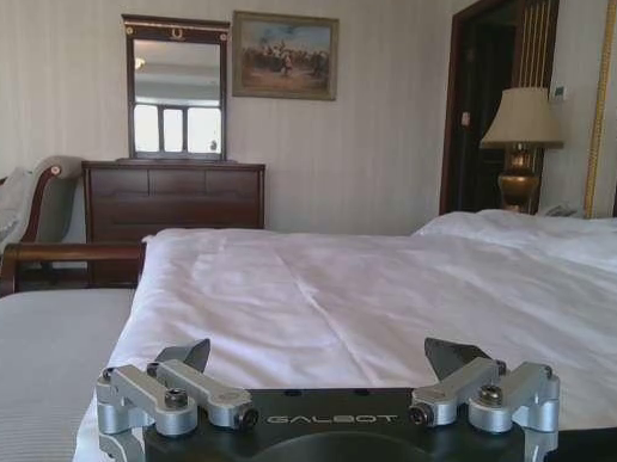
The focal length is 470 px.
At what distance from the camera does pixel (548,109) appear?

8.4 ft

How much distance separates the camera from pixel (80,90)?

10.7 ft

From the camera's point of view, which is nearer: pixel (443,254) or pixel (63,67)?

pixel (443,254)

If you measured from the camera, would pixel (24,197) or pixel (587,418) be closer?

pixel (587,418)

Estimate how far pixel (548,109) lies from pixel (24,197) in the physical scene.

9.6 ft

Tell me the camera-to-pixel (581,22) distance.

8.5 ft

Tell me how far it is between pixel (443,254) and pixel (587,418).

2.7 ft

